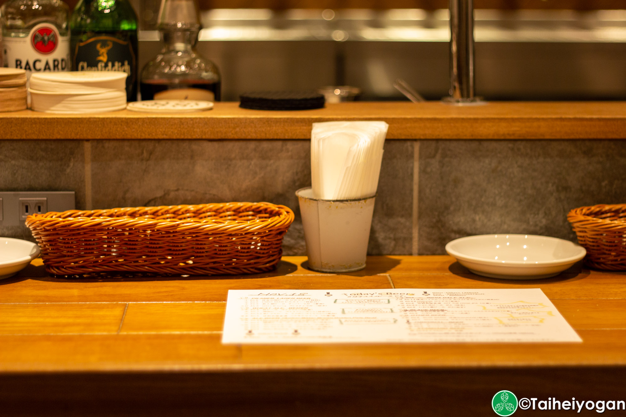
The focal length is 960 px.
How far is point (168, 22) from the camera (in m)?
1.11
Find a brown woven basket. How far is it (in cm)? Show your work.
Location: (163, 238)
Opposite edges: (37, 242), (283, 235)
Size in pixels = sqrt((283 - 37)**2 + (242 - 235)**2) = 246 px
Real size ~ 24.1 cm
Distance = focal length * real size / size in pixels = 960 * 24.1 / 246 = 94.0 cm
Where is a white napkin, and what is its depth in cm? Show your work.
Location: (346, 158)
Opposite edges: (326, 199), (364, 121)
Size in pixels = sqrt((364 - 326)**2 + (199 - 121)**2) = 87 px
Real size ~ 8.3 cm
Distance = focal length * real size / size in pixels = 960 * 8.3 / 87 = 91.6 cm
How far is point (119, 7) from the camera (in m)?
1.09
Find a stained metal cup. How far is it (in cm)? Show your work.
Location: (335, 231)
Opposite edges: (309, 186), (351, 270)
Size in pixels = sqrt((351 - 309)**2 + (270 - 186)**2) = 94 px
Real size ~ 9.3 cm
Distance = focal length * real size / size in pixels = 960 * 9.3 / 94 = 95.0 cm
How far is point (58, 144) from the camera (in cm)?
100.0
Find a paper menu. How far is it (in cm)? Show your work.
Location: (392, 315)
Opposite edges: (226, 315), (569, 325)
Size in pixels = sqrt((569 - 226)**2 + (325 - 315)**2) = 343 px
Real size ~ 30.0 cm
Distance = focal length * real size / size in pixels = 960 * 30.0 / 343 = 84.0 cm
